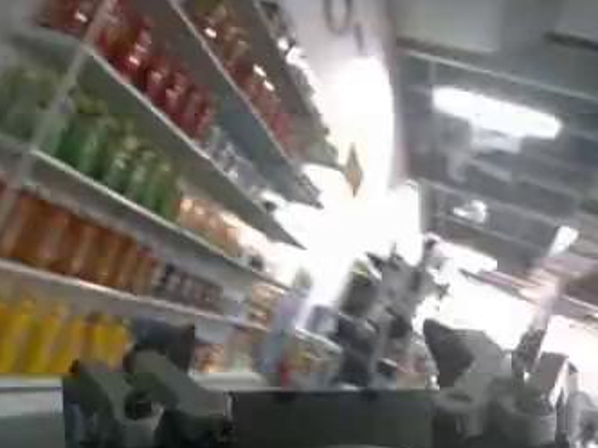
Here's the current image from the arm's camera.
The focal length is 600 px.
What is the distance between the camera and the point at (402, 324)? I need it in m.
5.25m

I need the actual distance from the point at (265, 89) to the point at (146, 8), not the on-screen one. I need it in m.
1.17m

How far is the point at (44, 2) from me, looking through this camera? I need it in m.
1.60m

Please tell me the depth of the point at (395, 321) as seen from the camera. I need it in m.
5.23m

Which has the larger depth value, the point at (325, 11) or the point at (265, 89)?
the point at (325, 11)

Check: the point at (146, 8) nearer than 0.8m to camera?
no

